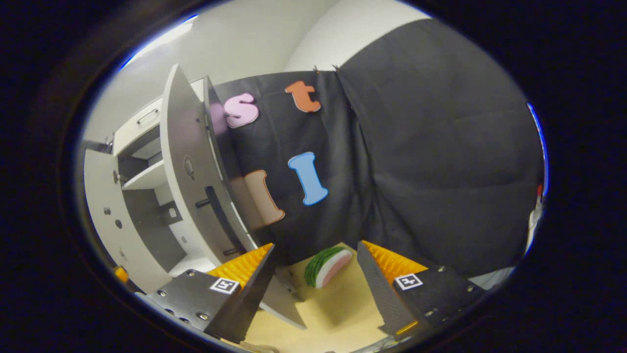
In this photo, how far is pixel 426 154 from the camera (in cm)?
58.5

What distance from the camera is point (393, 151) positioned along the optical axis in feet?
2.52

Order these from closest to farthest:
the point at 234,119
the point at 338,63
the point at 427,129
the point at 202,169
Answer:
the point at 202,169 < the point at 427,129 < the point at 234,119 < the point at 338,63

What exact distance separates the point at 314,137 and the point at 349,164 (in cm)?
27.8

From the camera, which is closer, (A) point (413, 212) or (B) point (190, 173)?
(B) point (190, 173)

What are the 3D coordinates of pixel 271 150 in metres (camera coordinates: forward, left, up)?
(0.792, 0.224, 0.178)

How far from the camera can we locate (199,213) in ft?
0.62

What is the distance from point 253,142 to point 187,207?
2.196 feet

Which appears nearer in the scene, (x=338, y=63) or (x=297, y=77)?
(x=297, y=77)

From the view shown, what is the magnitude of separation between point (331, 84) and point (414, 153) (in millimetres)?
774

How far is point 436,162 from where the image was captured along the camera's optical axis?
21.67 inches

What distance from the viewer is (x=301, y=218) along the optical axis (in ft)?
2.80

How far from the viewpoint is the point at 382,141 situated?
32.17 inches

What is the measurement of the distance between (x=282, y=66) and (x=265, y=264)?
3.08 meters

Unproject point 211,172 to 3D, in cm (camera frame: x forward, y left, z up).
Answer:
(32.7, 25.1, 2.3)

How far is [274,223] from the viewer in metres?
0.80

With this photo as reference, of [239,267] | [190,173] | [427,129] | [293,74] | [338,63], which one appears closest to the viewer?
[239,267]

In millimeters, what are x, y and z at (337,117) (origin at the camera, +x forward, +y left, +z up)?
(913, -150, 448)

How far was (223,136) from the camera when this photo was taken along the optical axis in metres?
0.50

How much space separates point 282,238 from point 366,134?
0.87 meters

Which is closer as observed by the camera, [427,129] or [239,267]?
[239,267]

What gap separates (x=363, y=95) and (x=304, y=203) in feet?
2.70

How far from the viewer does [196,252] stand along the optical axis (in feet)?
1.80
